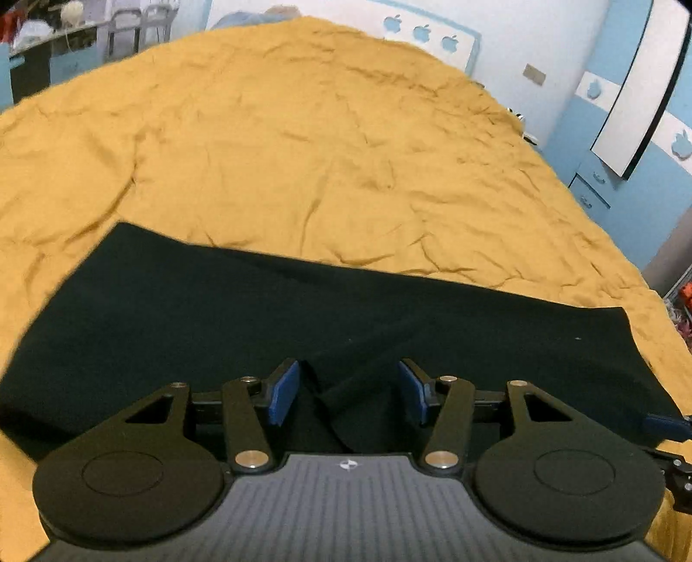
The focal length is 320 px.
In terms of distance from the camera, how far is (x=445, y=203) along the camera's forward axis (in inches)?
16.73

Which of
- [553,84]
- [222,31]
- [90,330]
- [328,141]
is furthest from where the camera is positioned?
[553,84]

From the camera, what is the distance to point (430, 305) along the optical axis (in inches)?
8.79

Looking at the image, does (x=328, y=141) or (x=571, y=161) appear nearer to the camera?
(x=328, y=141)

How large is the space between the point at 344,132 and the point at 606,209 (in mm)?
1672

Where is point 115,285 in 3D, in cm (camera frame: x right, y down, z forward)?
(-14.2, -0.2, 16.4)

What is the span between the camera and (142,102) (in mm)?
460

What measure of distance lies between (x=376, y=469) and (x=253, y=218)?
0.28 meters

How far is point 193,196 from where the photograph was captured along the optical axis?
30.6 cm

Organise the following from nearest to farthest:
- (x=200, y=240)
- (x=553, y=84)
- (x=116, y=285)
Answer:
(x=116, y=285) < (x=200, y=240) < (x=553, y=84)

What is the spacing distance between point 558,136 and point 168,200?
2393 mm

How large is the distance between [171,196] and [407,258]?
0.849 feet

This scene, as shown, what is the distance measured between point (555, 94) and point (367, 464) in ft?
8.16

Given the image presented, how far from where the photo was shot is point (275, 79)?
29.22 inches

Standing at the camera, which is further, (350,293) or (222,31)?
(222,31)

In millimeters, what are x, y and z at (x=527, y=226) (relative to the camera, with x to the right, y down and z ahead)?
(289, -98, 441)

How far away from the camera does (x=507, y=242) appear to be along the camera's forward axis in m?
0.39

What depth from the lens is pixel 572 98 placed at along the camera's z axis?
4.913 feet

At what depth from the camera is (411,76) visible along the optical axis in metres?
1.06

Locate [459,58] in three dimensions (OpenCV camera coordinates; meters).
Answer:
(0.680, -1.352, 1.436)

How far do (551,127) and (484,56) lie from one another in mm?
731

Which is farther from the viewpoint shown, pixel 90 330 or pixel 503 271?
pixel 503 271

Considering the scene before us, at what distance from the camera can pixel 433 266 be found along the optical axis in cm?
32.0
